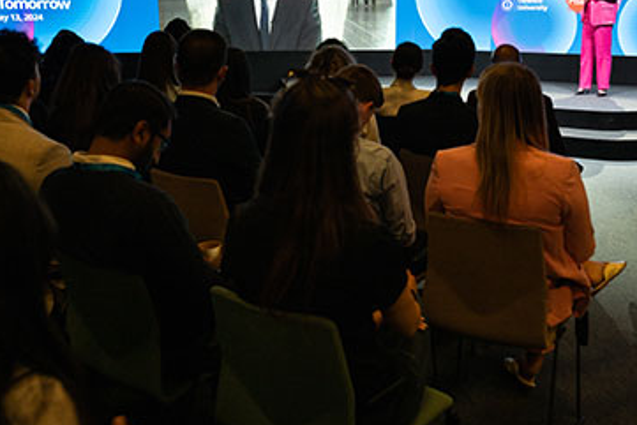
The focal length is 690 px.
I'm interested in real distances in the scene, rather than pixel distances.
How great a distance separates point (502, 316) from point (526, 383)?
788 mm

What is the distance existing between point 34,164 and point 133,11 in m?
7.37

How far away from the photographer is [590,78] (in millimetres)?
8798

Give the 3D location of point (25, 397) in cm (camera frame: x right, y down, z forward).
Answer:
(-41, 26, 100)

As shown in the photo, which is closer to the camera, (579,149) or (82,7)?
(579,149)

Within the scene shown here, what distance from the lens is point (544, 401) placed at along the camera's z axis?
289cm

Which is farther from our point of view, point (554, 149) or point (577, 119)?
point (577, 119)

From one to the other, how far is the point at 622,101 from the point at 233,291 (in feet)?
25.2

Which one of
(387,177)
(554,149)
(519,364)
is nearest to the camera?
(387,177)

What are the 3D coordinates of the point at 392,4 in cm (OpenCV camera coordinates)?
(112, -313, 1012)

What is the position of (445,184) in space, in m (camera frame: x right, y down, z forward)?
(0.47, -0.10, 2.50)

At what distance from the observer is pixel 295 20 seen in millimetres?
9592

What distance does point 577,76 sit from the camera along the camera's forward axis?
1030 centimetres

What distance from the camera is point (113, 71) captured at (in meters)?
3.42

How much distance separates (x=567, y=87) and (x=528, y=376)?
764 centimetres

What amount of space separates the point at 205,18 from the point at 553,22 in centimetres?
505

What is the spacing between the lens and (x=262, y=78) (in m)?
9.97

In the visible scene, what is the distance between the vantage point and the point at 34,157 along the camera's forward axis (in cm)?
254

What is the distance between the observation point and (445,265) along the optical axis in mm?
2356

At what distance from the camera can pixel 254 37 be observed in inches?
379

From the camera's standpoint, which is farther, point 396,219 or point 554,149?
point 554,149

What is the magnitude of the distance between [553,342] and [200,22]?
318 inches

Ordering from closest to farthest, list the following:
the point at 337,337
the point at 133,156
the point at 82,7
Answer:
1. the point at 337,337
2. the point at 133,156
3. the point at 82,7
